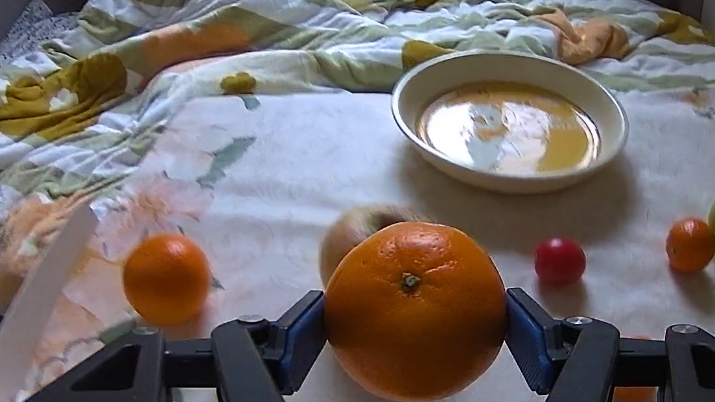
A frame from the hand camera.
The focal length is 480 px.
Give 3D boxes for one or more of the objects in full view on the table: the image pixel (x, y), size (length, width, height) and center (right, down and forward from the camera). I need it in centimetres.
- red tomato: [558, 261]; [3.1, 2.0, 2.4]; [12.1, 4.1, 27.2] cm

